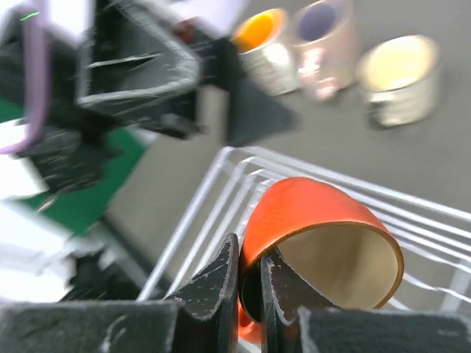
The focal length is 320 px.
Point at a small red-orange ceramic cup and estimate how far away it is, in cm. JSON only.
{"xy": [328, 236], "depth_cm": 15.7}
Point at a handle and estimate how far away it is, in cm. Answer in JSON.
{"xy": [322, 85], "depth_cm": 52.0}
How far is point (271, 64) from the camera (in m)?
0.528
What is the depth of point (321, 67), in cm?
49.4
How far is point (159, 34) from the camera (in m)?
0.176
